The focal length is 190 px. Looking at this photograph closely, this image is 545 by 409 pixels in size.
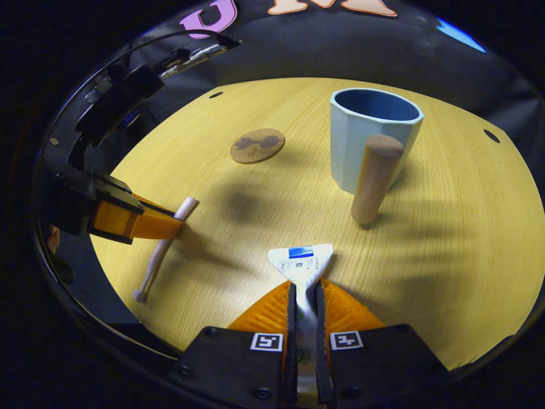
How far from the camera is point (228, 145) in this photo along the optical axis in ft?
0.89

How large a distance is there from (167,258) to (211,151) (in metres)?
0.19

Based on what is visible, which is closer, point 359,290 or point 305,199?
point 359,290

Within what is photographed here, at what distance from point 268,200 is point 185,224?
0.358 ft

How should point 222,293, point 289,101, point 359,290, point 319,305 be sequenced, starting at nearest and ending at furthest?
point 319,305, point 359,290, point 222,293, point 289,101

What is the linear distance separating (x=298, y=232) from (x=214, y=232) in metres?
0.09

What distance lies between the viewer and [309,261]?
128 millimetres

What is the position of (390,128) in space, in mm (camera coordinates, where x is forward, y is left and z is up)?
(91, -75, 59)

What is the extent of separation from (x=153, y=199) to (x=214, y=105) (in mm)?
341

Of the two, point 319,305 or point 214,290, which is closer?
point 319,305

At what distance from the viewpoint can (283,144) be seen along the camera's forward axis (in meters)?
0.23

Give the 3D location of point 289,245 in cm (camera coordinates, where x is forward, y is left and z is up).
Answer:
(15.8, -1.4, -4.2)

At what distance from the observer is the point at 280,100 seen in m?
0.33

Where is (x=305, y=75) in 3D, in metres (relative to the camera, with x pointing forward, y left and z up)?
(0.430, -0.076, 0.460)

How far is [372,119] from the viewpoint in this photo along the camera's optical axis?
0.09 m

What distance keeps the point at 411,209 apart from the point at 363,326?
0.452 ft

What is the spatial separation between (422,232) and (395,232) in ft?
0.10

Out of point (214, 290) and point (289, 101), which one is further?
point (289, 101)

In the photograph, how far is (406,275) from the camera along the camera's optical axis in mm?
111

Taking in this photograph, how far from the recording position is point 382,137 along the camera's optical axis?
0.08m

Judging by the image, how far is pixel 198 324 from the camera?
0.442 ft

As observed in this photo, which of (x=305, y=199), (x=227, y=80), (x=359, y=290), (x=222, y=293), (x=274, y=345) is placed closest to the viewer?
(x=274, y=345)

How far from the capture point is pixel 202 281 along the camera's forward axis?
0.525 ft
